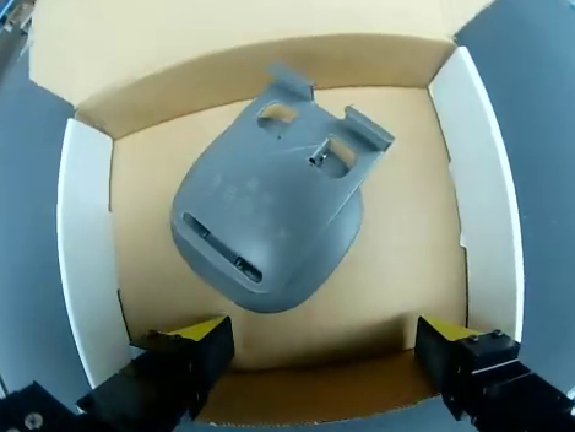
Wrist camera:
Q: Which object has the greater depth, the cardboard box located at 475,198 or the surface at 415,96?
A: surface at 415,96
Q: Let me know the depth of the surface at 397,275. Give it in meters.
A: 0.113
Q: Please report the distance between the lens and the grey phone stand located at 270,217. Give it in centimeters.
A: 11.4
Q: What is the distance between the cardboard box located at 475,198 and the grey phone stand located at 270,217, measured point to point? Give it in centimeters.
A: 9.5
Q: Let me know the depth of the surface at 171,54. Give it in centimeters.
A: 9.2
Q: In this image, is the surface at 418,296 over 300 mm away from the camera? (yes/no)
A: No
